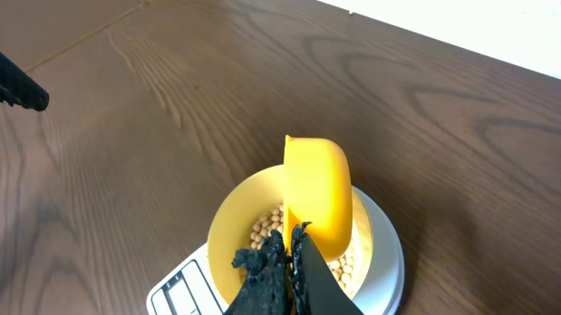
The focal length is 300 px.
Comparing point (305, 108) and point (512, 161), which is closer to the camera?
point (512, 161)

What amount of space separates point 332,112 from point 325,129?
29mm

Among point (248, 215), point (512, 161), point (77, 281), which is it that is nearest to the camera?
point (248, 215)

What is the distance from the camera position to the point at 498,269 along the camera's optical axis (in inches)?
9.26

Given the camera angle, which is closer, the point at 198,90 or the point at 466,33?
the point at 466,33

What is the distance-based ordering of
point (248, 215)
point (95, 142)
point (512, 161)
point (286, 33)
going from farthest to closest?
point (286, 33)
point (95, 142)
point (512, 161)
point (248, 215)

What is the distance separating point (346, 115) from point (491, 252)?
20.4 centimetres

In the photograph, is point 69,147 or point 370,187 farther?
point 69,147

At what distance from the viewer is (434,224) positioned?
267 mm

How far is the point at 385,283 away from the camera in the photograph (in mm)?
215

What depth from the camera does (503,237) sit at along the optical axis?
247mm

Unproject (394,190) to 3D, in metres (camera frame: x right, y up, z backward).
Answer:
(0.115, -0.033, -0.295)

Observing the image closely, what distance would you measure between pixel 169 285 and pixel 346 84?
0.32m

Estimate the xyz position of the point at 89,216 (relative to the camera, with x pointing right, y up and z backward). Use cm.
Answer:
(-24.5, -7.6, -37.3)

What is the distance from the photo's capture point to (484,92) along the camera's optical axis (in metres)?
0.34

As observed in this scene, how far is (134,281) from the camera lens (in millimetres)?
307

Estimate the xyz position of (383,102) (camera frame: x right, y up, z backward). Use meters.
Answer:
(0.129, 0.068, -0.366)

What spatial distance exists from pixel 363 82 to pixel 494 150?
17.2 cm

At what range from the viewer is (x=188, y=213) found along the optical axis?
34.0cm

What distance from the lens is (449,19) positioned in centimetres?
37.9

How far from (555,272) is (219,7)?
68.0 centimetres

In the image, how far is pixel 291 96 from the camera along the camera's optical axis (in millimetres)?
414

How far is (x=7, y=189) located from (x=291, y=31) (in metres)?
0.52
